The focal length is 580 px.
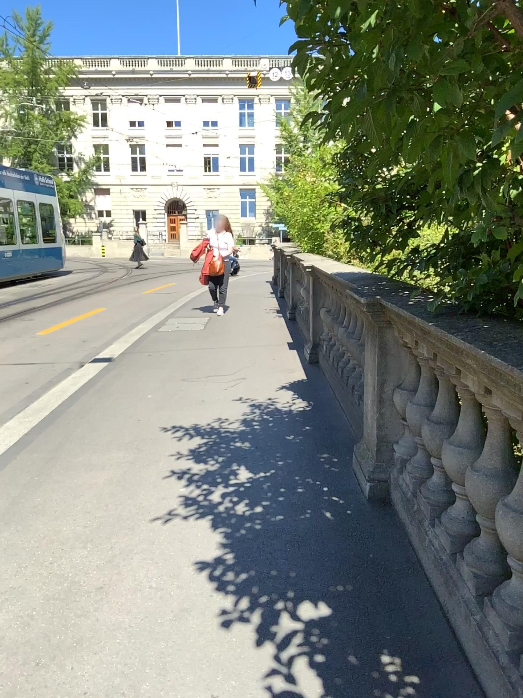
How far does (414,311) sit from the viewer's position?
2.31m

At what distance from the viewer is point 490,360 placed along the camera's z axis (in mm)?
1459

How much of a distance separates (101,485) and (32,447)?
89 cm

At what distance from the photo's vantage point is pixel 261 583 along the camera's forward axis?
2324 mm

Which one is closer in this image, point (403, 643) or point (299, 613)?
point (403, 643)

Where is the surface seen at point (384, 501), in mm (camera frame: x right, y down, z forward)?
(610, 777, 2939)

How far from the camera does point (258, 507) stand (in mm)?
2980

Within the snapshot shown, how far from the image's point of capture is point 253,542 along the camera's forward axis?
8.66 feet

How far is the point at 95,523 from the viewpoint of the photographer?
291cm

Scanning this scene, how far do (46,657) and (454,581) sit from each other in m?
1.42

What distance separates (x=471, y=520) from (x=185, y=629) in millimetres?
1088

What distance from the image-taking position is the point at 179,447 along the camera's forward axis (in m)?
3.91

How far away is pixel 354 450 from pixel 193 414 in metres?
1.62

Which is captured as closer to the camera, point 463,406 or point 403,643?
point 403,643

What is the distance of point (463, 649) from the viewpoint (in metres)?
1.90

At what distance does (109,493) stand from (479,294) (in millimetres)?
2242

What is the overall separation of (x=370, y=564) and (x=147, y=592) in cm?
91

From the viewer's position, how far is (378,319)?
299 cm

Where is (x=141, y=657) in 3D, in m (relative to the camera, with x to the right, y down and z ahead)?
(-0.40, 1.03, 1.95)

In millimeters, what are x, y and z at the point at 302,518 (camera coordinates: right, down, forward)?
(194, 832, 2848)
